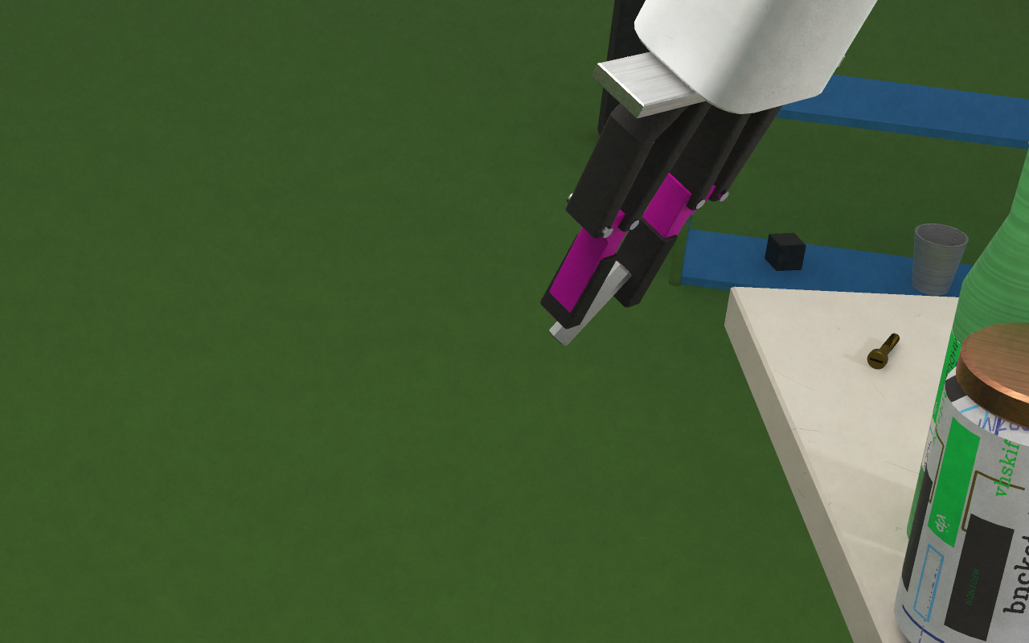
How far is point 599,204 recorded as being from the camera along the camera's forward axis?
744mm

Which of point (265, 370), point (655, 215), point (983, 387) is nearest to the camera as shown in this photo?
point (655, 215)

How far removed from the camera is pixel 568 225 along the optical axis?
3.019m

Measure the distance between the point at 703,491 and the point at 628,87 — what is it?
1.748 meters

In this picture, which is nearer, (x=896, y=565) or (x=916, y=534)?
(x=916, y=534)

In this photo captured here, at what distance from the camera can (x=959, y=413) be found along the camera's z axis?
3.019 feet

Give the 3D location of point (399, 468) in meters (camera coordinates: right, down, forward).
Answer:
(-0.129, 0.166, 2.391)

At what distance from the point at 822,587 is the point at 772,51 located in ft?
5.358

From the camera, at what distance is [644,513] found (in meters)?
2.361

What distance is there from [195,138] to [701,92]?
250.6 cm

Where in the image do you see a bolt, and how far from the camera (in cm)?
(881, 354), 121.5 cm

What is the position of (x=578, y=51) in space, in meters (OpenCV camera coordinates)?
(0.110, -0.465, 3.660)

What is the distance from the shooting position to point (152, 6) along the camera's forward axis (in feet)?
11.924

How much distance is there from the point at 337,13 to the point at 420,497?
5.099 ft

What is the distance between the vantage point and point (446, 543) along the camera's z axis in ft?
7.438

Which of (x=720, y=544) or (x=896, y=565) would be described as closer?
(x=896, y=565)

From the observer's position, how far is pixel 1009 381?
2.975 ft

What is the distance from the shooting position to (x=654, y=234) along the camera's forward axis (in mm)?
800
